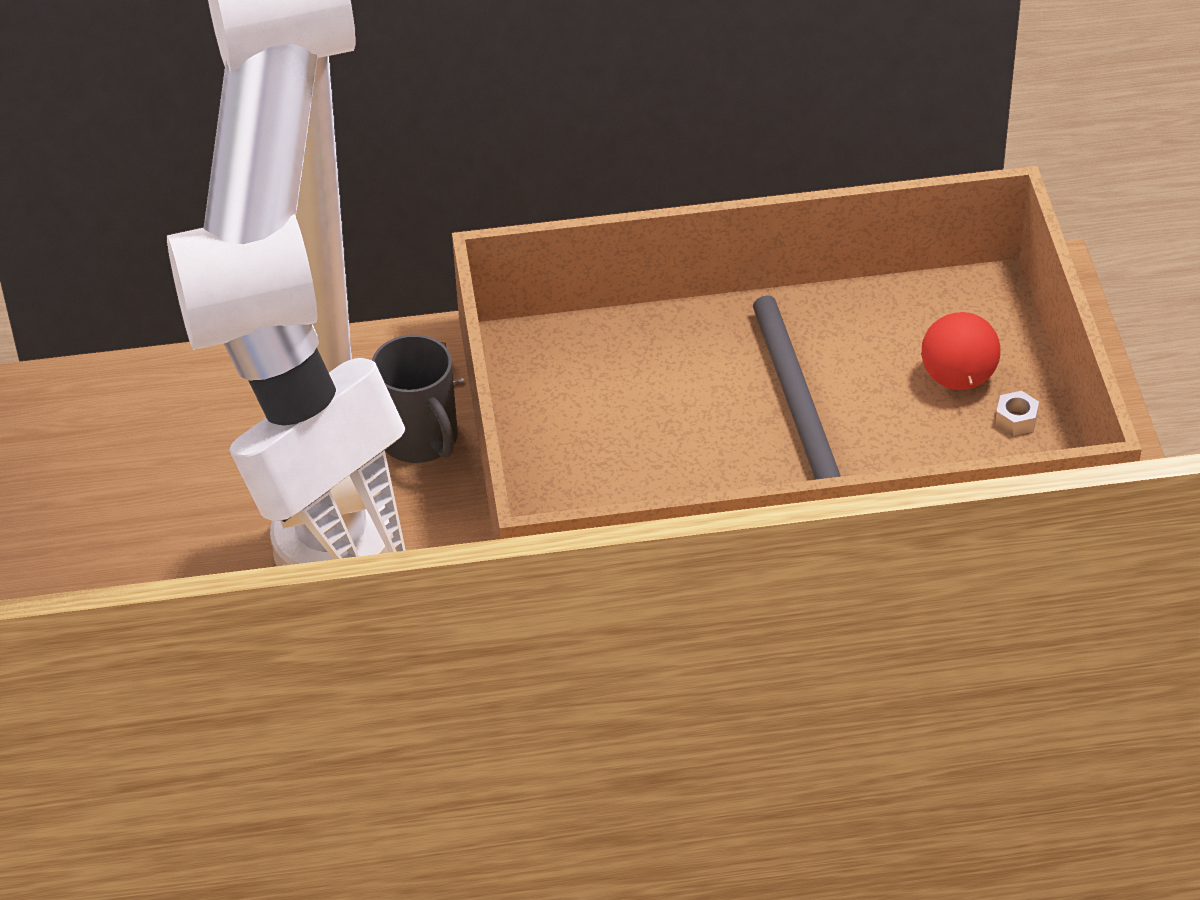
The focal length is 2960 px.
**Tell me how far into the scene the spot at [803, 292] sits, measured from the camera. Give it in m. Round it. Number only.**
3.1

**Give the depth of the spot at [853, 238] relative to the camera. Give it in m. Round it. Number only.**
3.0

**I want to know how far the mug at pixel [420, 396] is from the camera. Give it in m. Round it. Number only.**
2.9

**Quick one: depth of the spot at [1190, 784], in m? Round it. Number only.**
2.6

**The nut at pixel [1017, 421] is how far from the camera, in m? Round it. Number only.**
2.9

**Identify whichever of the spot at [50, 139] and the spot at [1055, 765] lies farther from the camera.**
spot at [50, 139]

**Camera distance of the spot at [997, 331], in m? Round it. Number only.**
3.0

